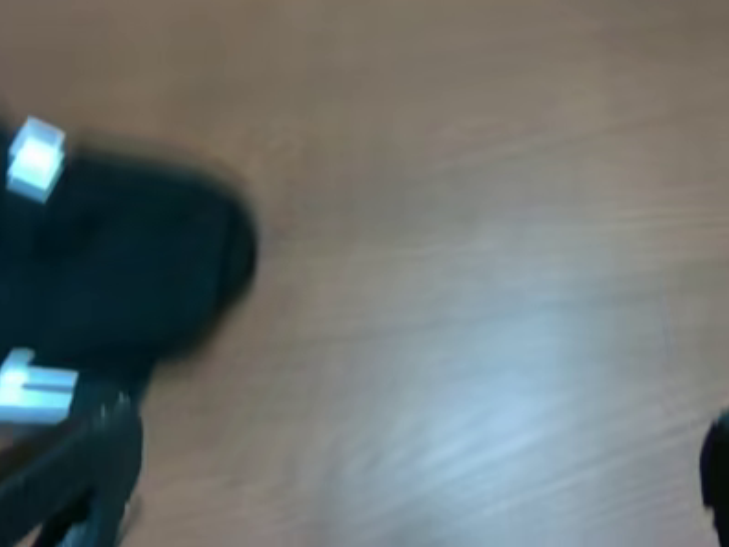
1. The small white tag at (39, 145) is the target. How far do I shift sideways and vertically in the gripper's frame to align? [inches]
10.9 inches to the left / 2.6 inches down
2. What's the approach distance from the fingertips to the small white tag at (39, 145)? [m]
0.332 metres
